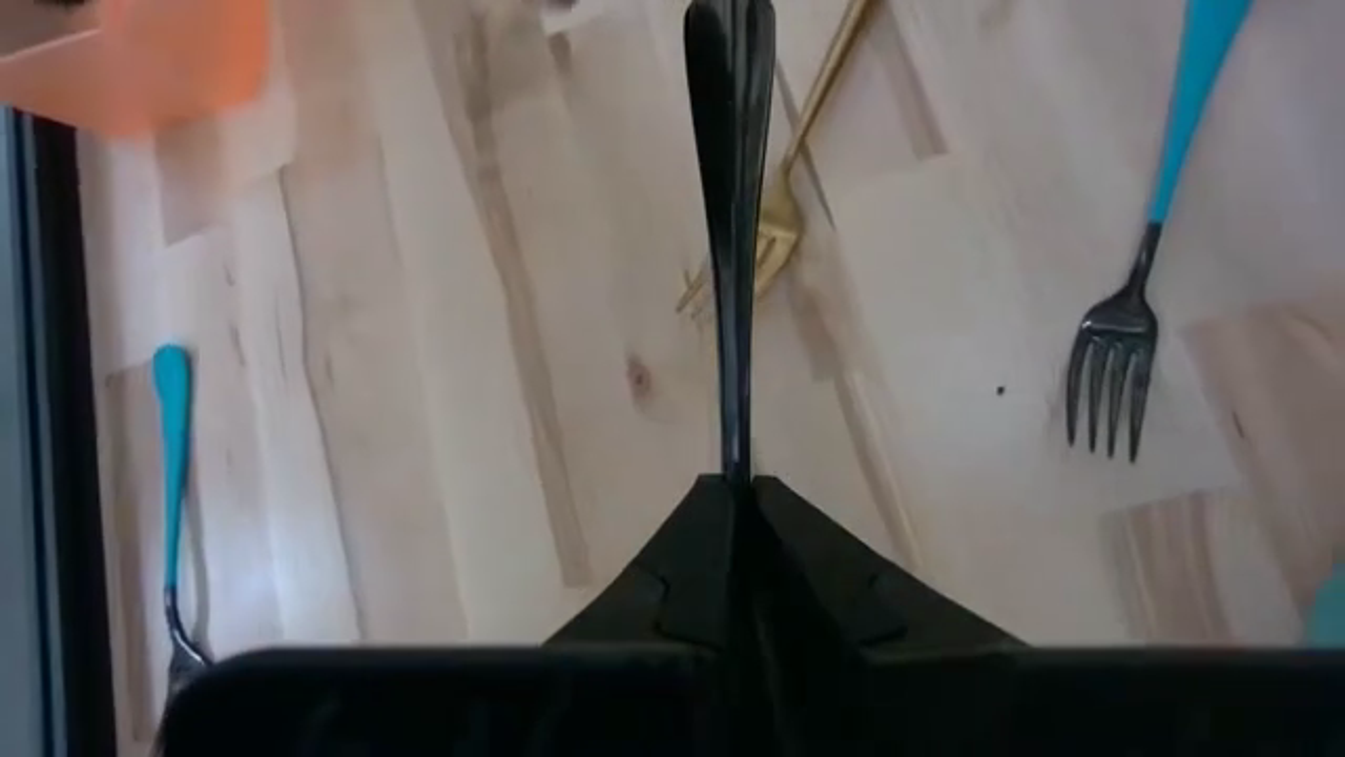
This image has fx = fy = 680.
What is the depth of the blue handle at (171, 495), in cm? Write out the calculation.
Actual size ≈ 11.1 cm
Endpoints: (171, 345), (171, 587)
Size in the image = 587 − 345 = 242 px
Depth = focal length × actual size ÷ size in the image = 680 × 11.1 ÷ 242 = 31.2 cm
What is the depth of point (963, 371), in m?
0.222
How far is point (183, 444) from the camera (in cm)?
31.1
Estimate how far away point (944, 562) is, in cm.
21.6
